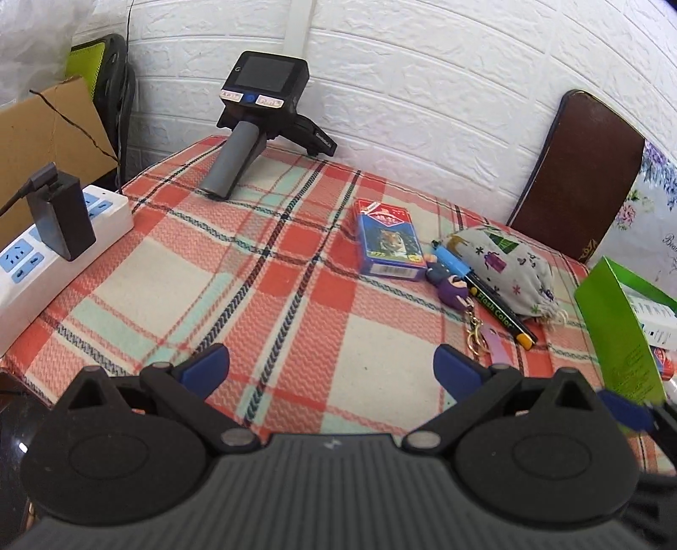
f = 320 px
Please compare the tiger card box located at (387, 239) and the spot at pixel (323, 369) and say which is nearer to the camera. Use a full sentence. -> For the tiger card box located at (387, 239) versus the spot at pixel (323, 369), closer to the camera is the spot at pixel (323, 369).
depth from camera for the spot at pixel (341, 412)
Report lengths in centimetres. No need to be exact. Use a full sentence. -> The camera sees the spot at pixel (341, 412) at a depth of 17 centimetres.
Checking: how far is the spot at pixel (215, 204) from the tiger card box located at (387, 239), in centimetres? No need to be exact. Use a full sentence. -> The spot at pixel (215, 204) and the tiger card box located at (387, 239) are 17 centimetres apart.
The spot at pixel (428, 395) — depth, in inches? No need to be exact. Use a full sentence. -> The z-distance from the camera to the spot at pixel (428, 395) is 8 inches.
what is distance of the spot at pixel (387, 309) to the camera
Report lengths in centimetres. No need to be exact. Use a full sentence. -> The distance from the camera to the spot at pixel (387, 309) is 24 centimetres.
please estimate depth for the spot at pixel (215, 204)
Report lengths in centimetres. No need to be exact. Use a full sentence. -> Relative to the camera, the spot at pixel (215, 204) sits at a depth of 30 centimetres.
